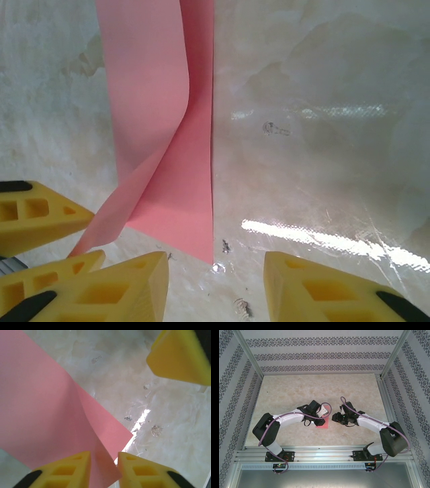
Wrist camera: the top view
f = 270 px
Q: I need the offset from my fingertips to the paper @ [169, 100] along my own left/right, up/down and forward/back axes.
A) left 3.0 centimetres, down 3.5 centimetres, forward 10.0 centimetres
B) right 3.0 centimetres, down 3.5 centimetres, forward 10.0 centimetres
C) left 3.0 centimetres, up 3.5 centimetres, forward 10.0 centimetres
D) right 3.0 centimetres, up 3.5 centimetres, forward 10.0 centimetres
A: C
